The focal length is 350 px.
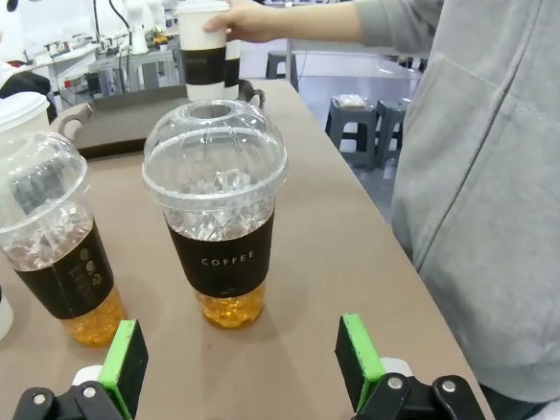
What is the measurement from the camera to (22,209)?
0.517 ft

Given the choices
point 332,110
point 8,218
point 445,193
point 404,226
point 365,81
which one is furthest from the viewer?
point 365,81

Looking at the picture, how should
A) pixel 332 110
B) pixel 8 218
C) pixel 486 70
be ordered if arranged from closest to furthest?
pixel 8 218
pixel 486 70
pixel 332 110

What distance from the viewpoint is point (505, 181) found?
24.0 centimetres

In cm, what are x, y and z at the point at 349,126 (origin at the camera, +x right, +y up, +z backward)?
(47.1, 57.0, -227.8)

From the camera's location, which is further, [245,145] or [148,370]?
[148,370]

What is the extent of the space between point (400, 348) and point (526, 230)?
141 mm

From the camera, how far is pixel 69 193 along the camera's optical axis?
17.8 cm

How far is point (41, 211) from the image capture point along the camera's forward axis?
0.539 ft

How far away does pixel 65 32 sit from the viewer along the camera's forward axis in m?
1.790

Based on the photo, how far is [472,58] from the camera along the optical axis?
0.864 ft

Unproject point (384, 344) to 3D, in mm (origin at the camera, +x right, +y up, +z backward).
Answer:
(86, -111, -263)

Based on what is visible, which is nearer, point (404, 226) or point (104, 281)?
point (104, 281)

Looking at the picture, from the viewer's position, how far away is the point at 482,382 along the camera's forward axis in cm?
28.8

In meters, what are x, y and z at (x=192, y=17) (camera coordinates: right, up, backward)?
(-0.131, 0.290, -0.455)

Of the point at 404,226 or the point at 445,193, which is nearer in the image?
the point at 445,193

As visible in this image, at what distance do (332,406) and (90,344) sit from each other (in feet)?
0.671

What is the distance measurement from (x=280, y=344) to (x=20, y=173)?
8.88 inches

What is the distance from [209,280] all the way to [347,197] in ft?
0.824

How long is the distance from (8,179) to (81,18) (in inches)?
96.93

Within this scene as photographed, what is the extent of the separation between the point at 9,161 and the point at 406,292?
33.4 centimetres

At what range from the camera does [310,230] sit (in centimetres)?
38.1

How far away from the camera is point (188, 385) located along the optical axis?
234mm
